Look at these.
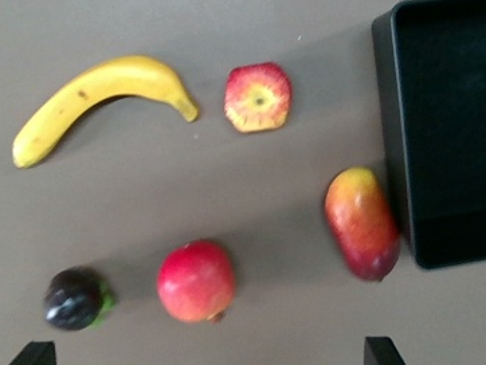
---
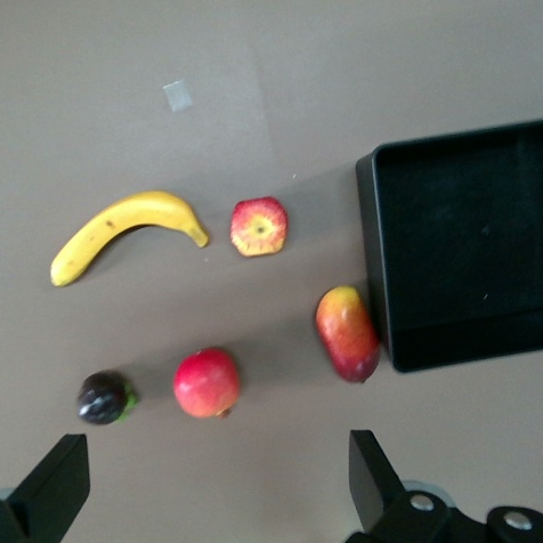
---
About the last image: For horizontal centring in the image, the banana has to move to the right.
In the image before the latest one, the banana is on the left.
